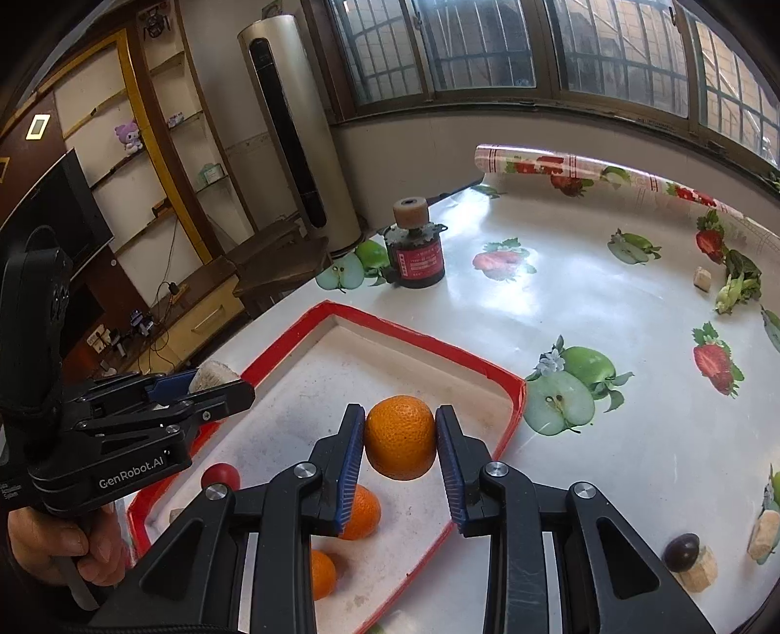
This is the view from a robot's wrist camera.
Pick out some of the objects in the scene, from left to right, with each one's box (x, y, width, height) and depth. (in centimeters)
- white tray: [144, 302, 380, 332]; 26.3 cm
- beige block: [188, 360, 52, 34]; 16.1 cm
- red ball: [200, 463, 41, 28]; 17.9 cm
- dark wooden chair: [226, 221, 105, 97]; 111.8 cm
- dark glass bottle: [383, 198, 64, 90]; 28.2 cm

